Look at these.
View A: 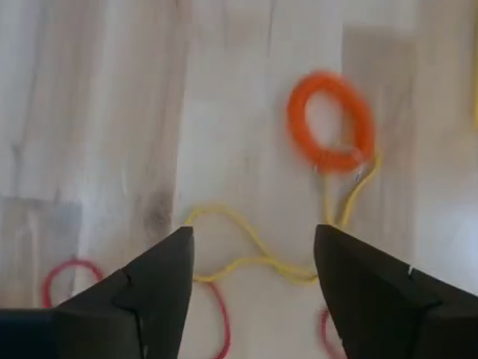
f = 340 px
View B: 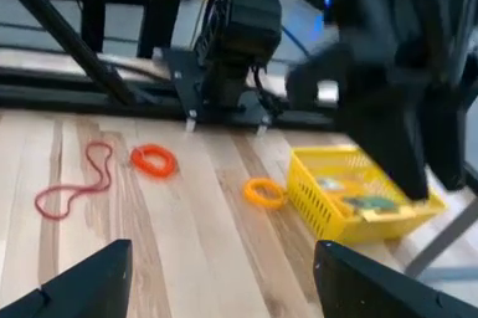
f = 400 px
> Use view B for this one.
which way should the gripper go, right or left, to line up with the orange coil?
Left.
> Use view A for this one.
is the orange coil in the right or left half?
Right.
